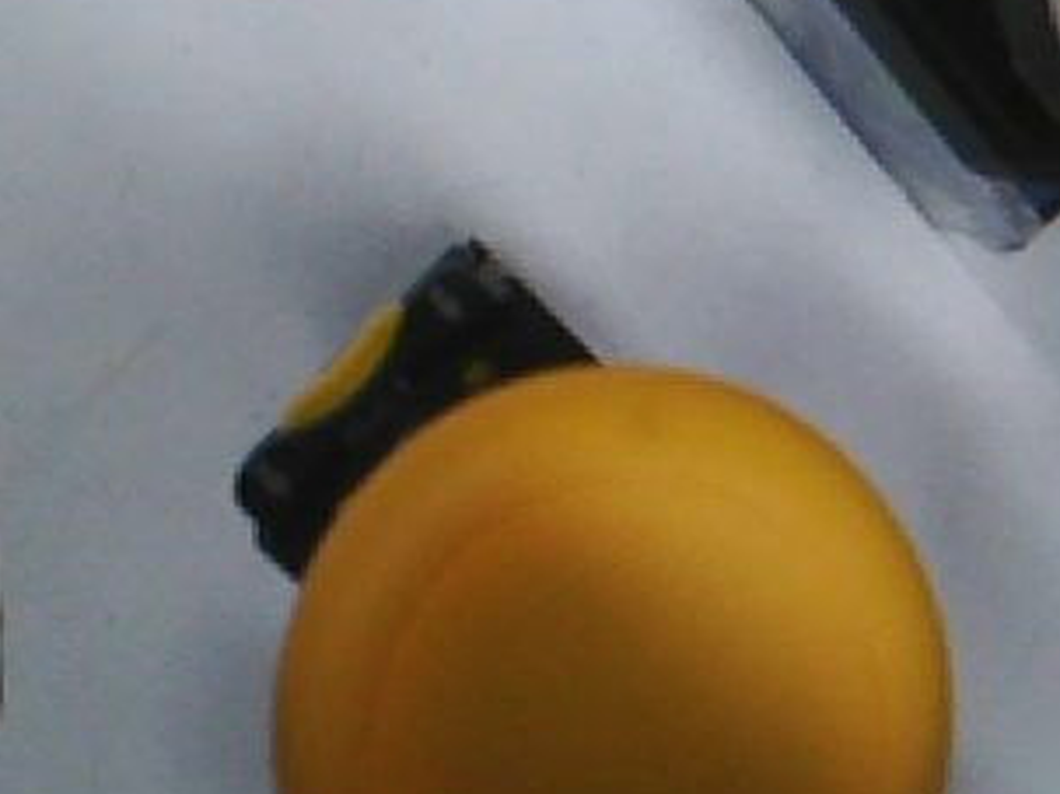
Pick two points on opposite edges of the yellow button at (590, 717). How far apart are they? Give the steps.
True size: about 3.8 cm
Edges: (278, 717), (949, 717)
Size in pixels = 949 - 278 = 671 px
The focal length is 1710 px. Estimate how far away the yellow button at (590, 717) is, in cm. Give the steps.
Distance from the camera = focal length * true size / size in pixels = 1710 * 3.8 / 671 = 9.7 cm
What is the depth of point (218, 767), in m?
0.166
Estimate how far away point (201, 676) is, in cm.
16.5
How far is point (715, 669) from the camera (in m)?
0.095
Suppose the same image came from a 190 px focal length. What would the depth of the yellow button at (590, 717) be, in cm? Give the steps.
Distance from the camera = focal length * true size / size in pixels = 190 * 3.8 / 671 = 1.1 cm
